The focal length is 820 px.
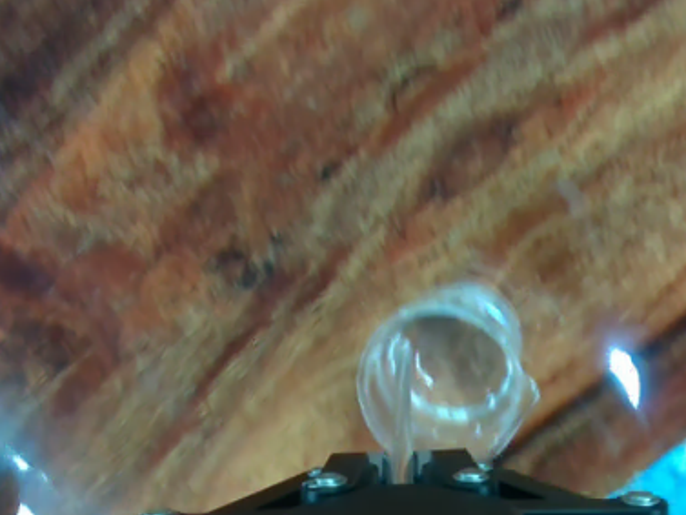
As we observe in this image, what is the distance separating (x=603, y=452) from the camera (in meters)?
0.513

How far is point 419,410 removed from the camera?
536 mm

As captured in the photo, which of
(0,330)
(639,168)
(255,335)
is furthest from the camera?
(0,330)

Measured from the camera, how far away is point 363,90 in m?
0.523

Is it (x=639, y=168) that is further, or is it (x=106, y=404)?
(x=106, y=404)

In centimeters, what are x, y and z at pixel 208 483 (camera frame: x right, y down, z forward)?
(-9.2, 15.6, 57.8)

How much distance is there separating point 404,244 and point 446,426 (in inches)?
4.80

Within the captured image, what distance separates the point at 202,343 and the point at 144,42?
203 mm

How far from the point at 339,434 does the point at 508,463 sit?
0.114m

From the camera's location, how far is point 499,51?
501 millimetres

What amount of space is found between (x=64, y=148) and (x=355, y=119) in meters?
0.203

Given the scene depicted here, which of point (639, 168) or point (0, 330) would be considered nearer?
point (639, 168)

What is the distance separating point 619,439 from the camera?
0.510 m

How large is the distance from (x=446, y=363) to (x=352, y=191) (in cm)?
12.7

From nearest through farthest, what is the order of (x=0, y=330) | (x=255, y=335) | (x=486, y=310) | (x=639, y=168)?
1. (x=639, y=168)
2. (x=486, y=310)
3. (x=255, y=335)
4. (x=0, y=330)

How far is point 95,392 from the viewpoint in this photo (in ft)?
1.937

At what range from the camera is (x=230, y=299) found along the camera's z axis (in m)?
0.560

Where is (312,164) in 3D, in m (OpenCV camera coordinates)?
(-0.020, -0.060, 0.537)

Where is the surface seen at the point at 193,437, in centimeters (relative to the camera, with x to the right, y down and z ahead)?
(-10.2, 12.4, 57.7)

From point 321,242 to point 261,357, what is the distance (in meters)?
0.089

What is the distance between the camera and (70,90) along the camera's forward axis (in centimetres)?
57.0

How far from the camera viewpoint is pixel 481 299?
0.521 m

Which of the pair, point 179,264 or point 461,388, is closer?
point 461,388
